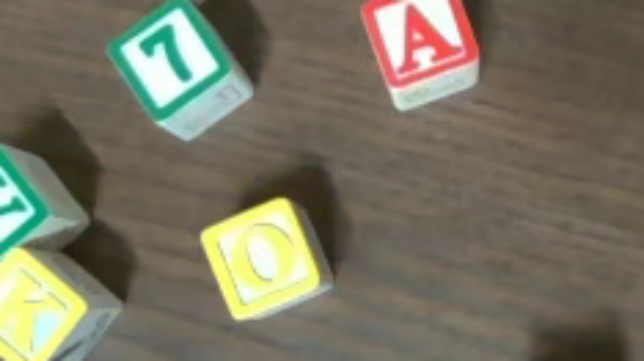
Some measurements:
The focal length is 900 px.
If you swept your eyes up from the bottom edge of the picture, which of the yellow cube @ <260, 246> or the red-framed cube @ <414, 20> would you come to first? The yellow cube
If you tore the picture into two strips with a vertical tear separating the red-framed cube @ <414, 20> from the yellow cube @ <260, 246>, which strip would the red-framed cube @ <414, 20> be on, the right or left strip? Right
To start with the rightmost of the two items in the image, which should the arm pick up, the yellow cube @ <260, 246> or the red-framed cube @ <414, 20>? The red-framed cube
